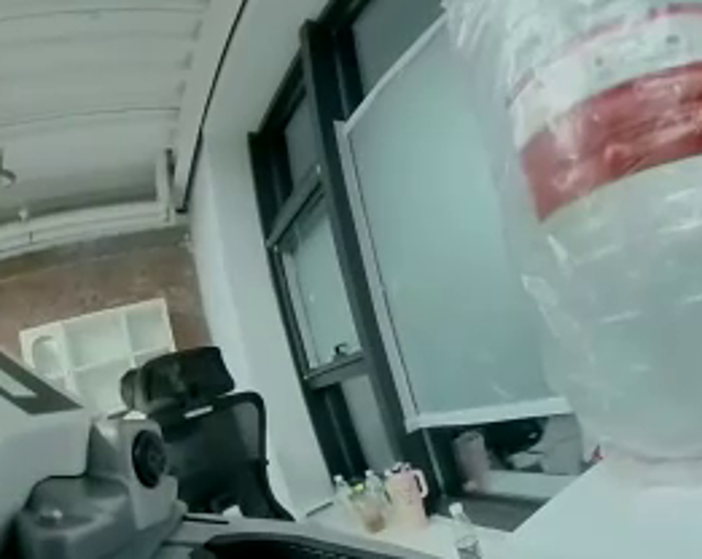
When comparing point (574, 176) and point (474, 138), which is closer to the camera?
point (574, 176)

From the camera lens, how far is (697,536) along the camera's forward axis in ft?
0.48

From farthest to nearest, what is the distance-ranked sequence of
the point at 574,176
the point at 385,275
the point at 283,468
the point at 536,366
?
the point at 283,468
the point at 385,275
the point at 536,366
the point at 574,176

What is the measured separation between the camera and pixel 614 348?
21.0cm

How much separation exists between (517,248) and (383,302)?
137.5 centimetres

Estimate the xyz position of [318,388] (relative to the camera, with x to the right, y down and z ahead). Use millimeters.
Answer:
(-201, 602, 2384)

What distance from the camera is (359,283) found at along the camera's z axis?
1699 millimetres

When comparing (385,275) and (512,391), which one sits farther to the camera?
(385,275)

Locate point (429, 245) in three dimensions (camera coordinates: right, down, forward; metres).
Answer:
(0.247, -0.115, 1.376)

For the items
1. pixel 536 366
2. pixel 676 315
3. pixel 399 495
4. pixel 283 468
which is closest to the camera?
pixel 676 315

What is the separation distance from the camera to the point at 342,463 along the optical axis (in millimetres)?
2336

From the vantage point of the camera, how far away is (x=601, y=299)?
21.5 centimetres

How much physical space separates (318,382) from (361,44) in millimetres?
1672

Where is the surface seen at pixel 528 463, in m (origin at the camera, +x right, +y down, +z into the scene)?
(0.622, 0.675, 1.303)

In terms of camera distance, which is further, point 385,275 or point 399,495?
point 385,275

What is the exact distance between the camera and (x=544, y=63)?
24.3cm

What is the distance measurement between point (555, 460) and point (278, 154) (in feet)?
7.85

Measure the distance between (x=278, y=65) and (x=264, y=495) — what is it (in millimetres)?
2070

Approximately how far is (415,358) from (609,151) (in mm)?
1369

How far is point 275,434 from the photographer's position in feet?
7.52

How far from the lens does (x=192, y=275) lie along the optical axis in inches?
135.85

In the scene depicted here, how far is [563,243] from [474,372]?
41.81 inches

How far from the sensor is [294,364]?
247.4cm
